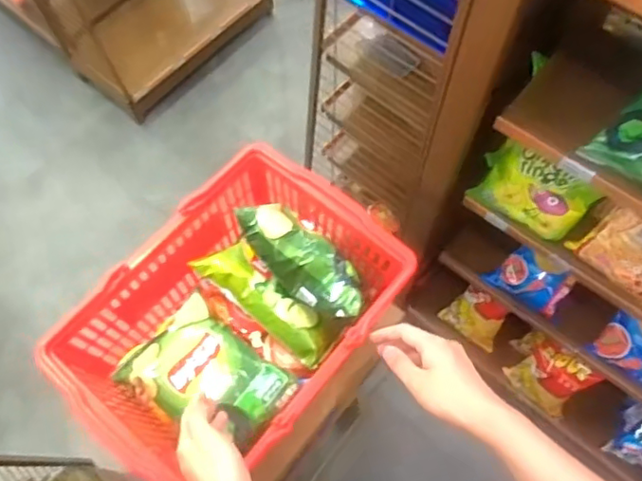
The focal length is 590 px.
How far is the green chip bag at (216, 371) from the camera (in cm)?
79.3
